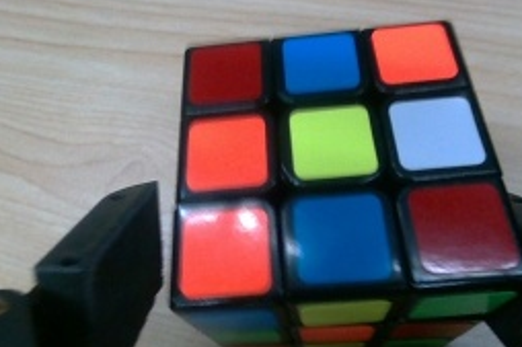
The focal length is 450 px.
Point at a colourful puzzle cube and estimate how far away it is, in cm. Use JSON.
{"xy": [348, 253], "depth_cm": 6.2}
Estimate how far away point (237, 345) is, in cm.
8.9
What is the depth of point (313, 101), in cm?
7.4
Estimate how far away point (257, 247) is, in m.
0.063
